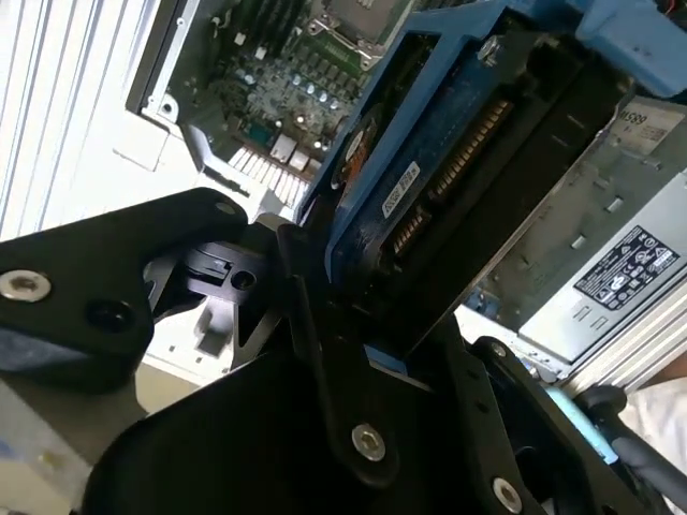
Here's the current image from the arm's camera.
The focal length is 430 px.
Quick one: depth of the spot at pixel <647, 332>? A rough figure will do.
Roughly 56 cm.
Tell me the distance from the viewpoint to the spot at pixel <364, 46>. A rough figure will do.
The spot at pixel <364, 46> sits about 39 cm away.
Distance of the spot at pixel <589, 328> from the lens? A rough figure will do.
I'd estimate 36 cm.
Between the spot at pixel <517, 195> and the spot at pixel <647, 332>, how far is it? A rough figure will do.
Estimated: 61 cm.
